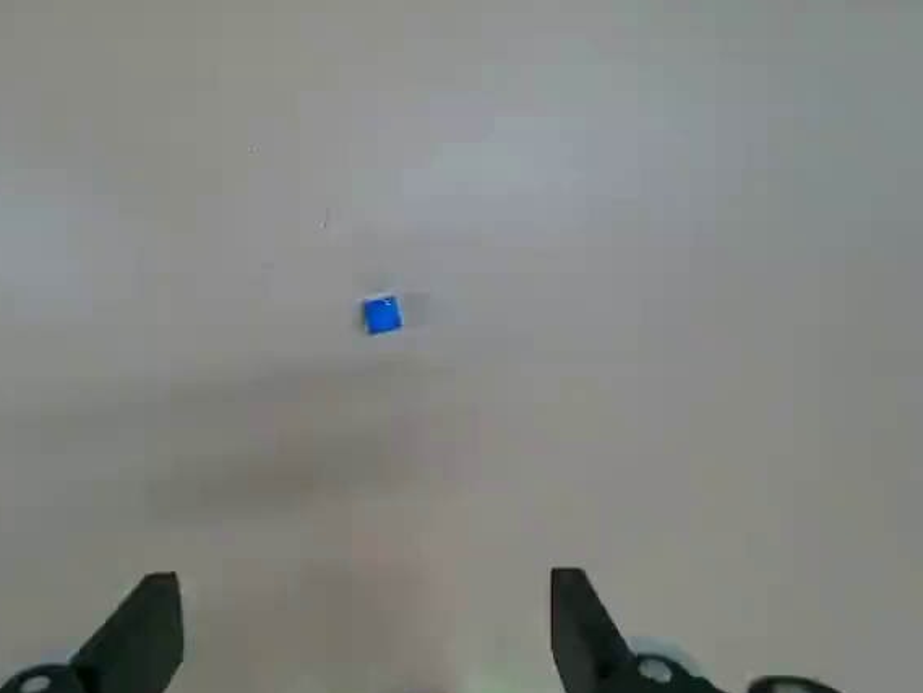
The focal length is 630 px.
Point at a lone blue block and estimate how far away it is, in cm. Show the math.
Position in the image: (382, 314)
Edges: (362, 317), (401, 311)
Size in pixels = sqrt((401 - 362)**2 + (317 - 311)**2) = 39 px
Actual size ~ 4.0 cm
Distance from the camera = focal length * actual size / size in pixels = 630 * 4.0 / 39 = 64.6 cm
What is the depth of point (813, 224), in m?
0.633
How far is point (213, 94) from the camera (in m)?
0.618
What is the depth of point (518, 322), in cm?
65.5
